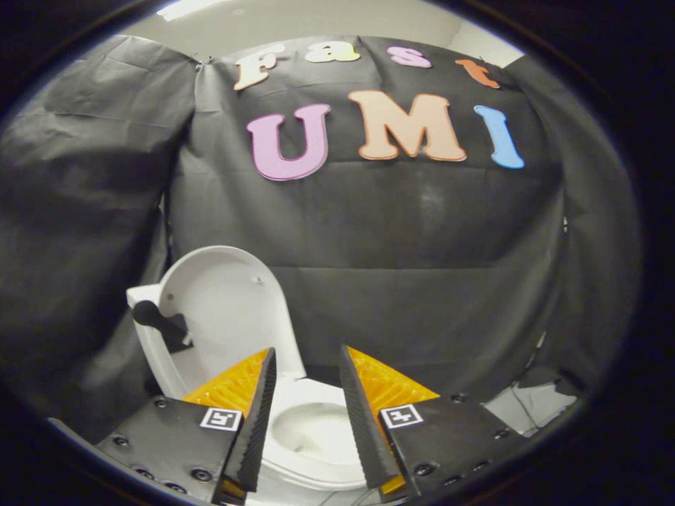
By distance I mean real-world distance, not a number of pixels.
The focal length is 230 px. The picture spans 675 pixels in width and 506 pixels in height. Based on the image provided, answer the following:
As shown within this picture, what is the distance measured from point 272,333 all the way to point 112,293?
50.8 cm

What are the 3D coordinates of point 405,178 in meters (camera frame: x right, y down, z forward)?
(0.208, -0.254, 0.639)

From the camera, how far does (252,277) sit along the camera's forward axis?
1.714ft

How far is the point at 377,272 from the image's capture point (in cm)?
70.5

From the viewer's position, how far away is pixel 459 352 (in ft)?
2.195

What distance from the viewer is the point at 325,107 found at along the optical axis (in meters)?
0.622

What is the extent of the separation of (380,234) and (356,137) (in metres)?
0.356

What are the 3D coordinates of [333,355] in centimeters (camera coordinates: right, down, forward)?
(-0.5, 41.7, 74.2)

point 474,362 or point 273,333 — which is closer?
point 273,333

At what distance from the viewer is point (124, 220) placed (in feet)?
1.593

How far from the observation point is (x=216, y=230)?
724 millimetres

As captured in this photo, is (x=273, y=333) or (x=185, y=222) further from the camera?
(x=185, y=222)

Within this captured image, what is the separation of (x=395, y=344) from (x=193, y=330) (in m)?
0.623

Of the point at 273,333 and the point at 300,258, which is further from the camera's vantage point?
the point at 300,258

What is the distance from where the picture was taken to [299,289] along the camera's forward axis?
2.456ft

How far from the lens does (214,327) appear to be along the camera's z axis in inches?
15.59

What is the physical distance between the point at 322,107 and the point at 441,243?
2.079 feet
